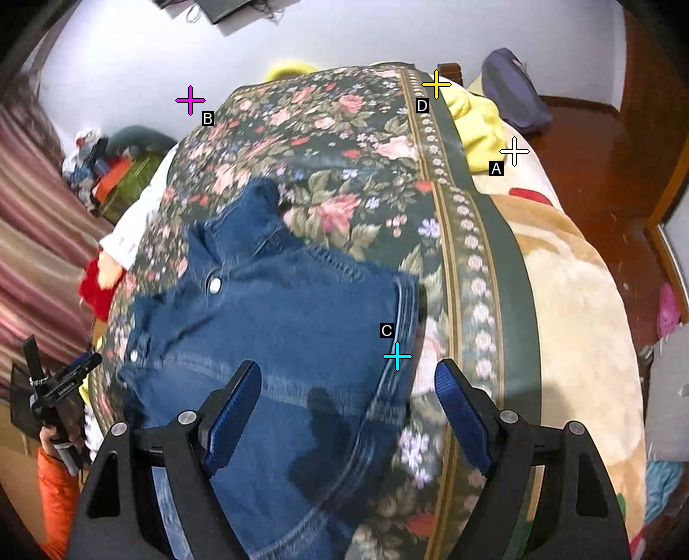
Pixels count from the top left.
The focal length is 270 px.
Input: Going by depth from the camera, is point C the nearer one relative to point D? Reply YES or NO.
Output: YES
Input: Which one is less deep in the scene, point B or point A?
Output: point A
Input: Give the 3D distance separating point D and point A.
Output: about 7.1 inches
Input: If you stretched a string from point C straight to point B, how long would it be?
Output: about 68.1 inches
